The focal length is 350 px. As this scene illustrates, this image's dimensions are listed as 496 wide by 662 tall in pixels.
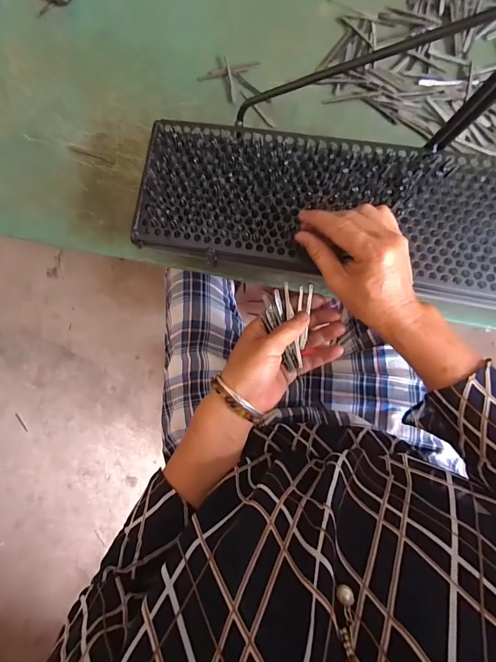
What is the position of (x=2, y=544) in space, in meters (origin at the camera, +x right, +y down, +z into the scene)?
(-0.851, 0.732, 1.104)

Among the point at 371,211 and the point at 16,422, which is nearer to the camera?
the point at 371,211

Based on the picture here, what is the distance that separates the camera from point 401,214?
38.0cm

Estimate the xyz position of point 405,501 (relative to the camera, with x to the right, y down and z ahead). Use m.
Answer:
(0.121, 0.135, 0.300)

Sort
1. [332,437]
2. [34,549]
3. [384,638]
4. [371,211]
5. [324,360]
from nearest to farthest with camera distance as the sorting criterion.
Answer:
[384,638] → [371,211] → [324,360] → [332,437] → [34,549]

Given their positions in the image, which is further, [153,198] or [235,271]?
[235,271]

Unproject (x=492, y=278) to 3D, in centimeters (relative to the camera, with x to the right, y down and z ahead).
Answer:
(24.0, -5.4, 38.3)

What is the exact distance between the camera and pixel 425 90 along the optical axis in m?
0.455

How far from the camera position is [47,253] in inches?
41.11

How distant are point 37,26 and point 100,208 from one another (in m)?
0.289

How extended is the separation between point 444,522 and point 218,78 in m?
0.547

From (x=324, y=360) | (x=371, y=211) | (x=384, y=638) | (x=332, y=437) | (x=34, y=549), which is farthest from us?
(x=34, y=549)

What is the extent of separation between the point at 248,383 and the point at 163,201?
0.222m

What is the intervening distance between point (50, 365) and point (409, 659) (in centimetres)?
114.4

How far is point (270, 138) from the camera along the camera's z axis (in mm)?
382

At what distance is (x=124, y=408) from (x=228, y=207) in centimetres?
87.3

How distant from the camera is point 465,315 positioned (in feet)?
1.473

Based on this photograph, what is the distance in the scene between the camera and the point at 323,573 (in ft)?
0.731

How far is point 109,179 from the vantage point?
0.451 m

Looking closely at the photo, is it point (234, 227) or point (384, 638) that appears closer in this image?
point (384, 638)

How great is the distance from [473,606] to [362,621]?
2.47 inches

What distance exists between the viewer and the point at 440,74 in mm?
457

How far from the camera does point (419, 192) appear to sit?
0.377 meters
